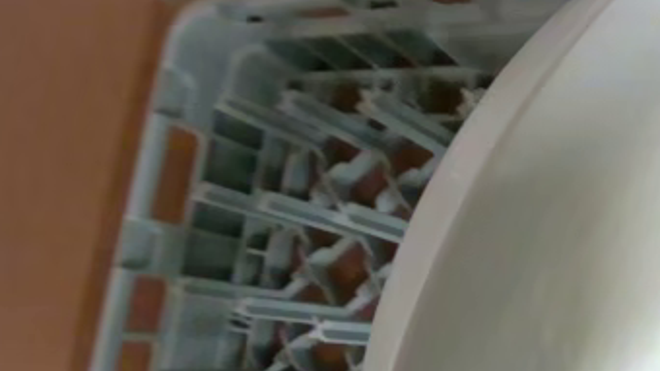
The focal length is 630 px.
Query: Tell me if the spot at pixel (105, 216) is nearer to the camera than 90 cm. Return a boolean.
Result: True
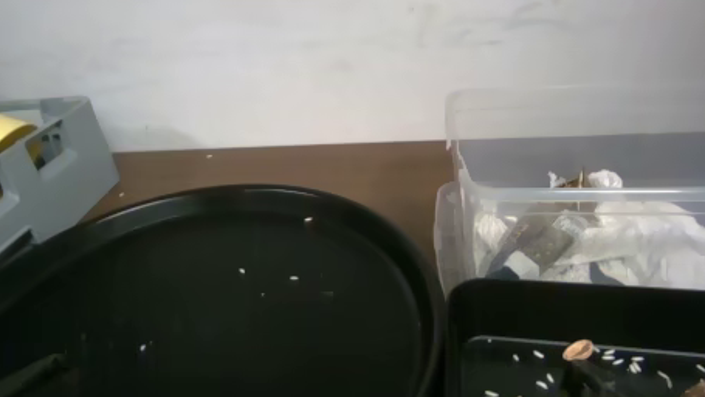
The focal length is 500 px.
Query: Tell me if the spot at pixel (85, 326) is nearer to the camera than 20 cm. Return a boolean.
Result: False
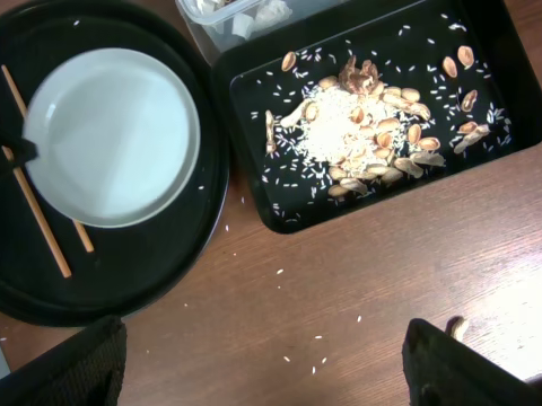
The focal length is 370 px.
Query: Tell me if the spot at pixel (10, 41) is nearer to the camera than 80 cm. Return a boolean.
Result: True
